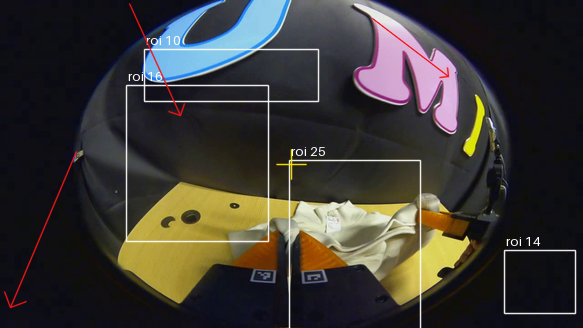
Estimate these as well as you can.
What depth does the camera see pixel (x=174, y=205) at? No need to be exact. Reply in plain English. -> Pixel (x=174, y=205) is at a depth of 296mm.
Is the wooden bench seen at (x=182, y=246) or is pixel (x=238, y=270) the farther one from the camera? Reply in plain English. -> Of the wooden bench seen at (x=182, y=246) and pixel (x=238, y=270), the more remote from the camera is the wooden bench seen at (x=182, y=246).
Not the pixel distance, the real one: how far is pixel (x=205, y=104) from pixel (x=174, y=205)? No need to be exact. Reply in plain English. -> A straight line from pixel (x=205, y=104) to pixel (x=174, y=205) would be 320mm long.
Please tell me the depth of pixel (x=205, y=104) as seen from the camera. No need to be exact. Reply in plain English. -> Pixel (x=205, y=104) sits 184mm from the camera.
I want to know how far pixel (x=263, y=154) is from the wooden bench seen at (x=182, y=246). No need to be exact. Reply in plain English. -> The vector from pixel (x=263, y=154) to the wooden bench seen at (x=182, y=246) has a length of 286mm.
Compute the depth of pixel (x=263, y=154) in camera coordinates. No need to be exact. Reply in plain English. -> Pixel (x=263, y=154) is at a depth of 262mm.
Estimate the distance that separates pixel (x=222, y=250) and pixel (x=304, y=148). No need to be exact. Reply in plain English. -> The 3D distance between pixel (x=222, y=250) and pixel (x=304, y=148) comes to 275mm.
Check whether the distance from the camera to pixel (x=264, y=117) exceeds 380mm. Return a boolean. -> false
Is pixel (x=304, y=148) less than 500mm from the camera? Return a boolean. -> true
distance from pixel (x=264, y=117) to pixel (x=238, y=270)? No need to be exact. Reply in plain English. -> The estimated distance from pixel (x=238, y=270) to pixel (x=264, y=117) is 213mm.
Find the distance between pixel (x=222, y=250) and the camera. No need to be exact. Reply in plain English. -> The camera sees pixel (x=222, y=250) at a depth of 222mm.
